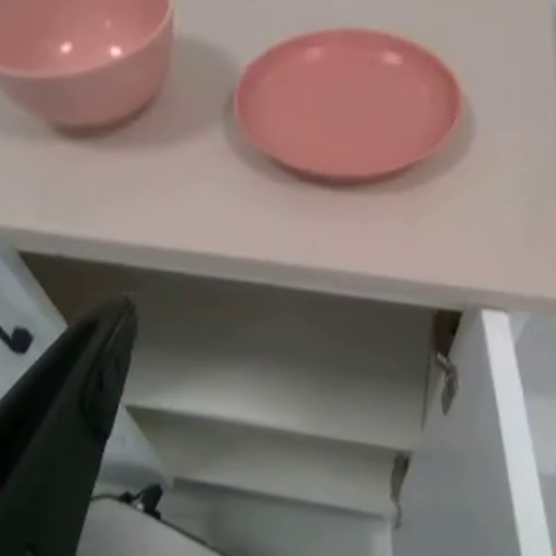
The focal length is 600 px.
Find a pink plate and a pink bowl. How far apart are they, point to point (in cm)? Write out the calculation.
Pink plate: at (349, 93), depth ≈ 46.0 cm
Pink bowl: at (72, 53), depth ≈ 47.1 cm
Offset in the image plane ≈ 22.3 cm
Depth offset = 47.1 - 46.0 = 1.1 cm
Distance = √(offset in the image plane² + depth offset²) = √(22.3² + 1.1²) = 22.3 cm
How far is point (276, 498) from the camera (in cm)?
103.9
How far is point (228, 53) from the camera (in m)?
0.492
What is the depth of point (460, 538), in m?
0.438
